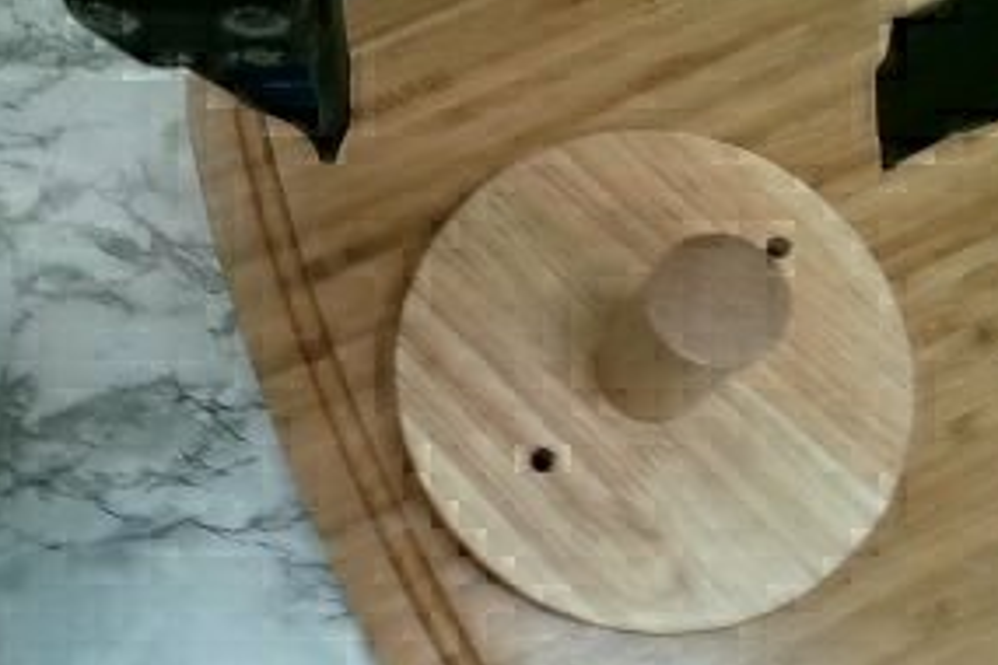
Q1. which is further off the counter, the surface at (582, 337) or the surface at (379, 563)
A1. It's the surface at (582, 337).

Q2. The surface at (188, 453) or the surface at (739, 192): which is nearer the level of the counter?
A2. The surface at (188, 453) is lower.

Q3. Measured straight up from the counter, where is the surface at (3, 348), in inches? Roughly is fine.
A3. Its height is 0 inches.

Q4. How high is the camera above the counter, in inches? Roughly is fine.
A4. It's 13 inches up.

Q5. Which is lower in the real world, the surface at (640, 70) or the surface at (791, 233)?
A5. It's the surface at (640, 70).

